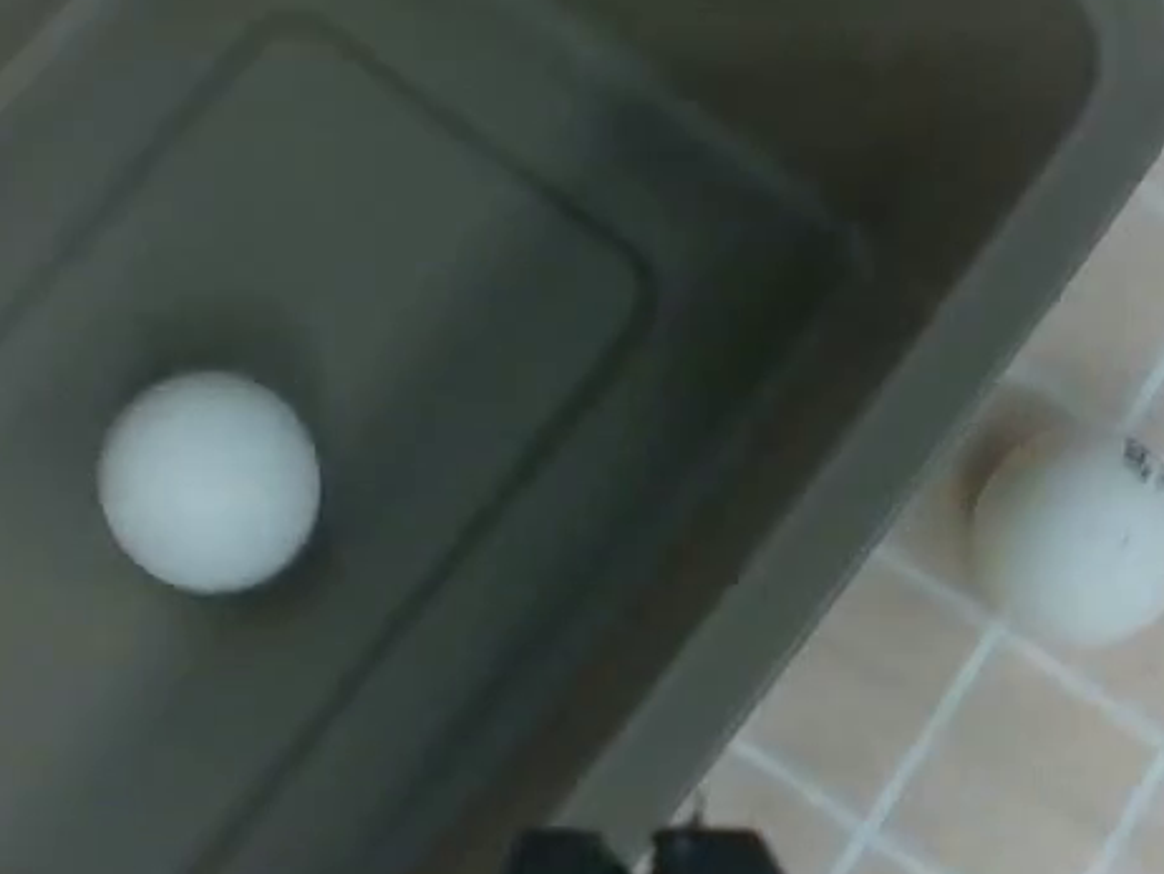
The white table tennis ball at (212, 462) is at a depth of 39.8 centimetres.
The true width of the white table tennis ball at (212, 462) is 3.9 centimetres.
